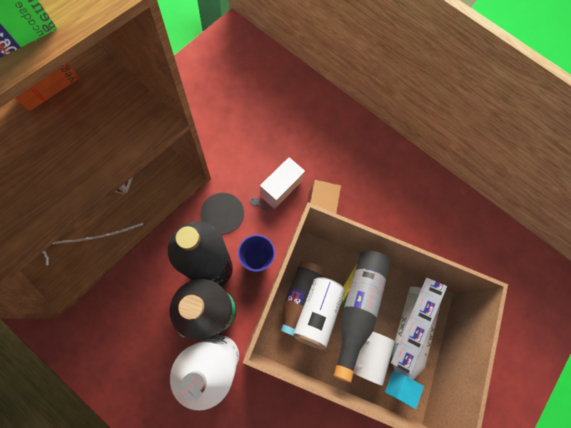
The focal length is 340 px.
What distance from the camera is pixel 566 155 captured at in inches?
25.57

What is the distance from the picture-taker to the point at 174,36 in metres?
2.039

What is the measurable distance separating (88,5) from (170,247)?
316mm

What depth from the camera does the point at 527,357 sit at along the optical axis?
76.7 cm

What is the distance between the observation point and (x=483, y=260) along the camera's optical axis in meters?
0.824

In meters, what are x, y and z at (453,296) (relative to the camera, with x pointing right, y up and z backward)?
(0.384, -0.189, -0.784)

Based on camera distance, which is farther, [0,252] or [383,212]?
[383,212]

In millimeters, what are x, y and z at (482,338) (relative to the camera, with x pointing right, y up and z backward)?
(363, -229, -631)

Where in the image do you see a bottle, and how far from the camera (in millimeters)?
[204, 372], 439 millimeters

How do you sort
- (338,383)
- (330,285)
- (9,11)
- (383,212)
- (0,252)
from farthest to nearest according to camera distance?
(383,212), (338,383), (330,285), (0,252), (9,11)

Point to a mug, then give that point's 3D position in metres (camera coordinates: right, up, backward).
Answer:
[375, 358], at (0.175, -0.282, -0.669)

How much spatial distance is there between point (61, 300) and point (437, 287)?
0.750m

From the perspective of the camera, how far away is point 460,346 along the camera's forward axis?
0.687 meters

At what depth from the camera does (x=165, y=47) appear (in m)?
0.414

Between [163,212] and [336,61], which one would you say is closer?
[163,212]

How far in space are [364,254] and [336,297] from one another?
3.91 inches

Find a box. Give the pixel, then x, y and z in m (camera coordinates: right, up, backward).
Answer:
(418, 325), at (0.250, -0.210, -0.645)

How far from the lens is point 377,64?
0.784 meters

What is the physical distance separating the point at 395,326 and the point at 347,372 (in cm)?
23.6

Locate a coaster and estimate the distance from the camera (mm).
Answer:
[223, 212], 796 mm

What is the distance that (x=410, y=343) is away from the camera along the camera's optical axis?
644 mm
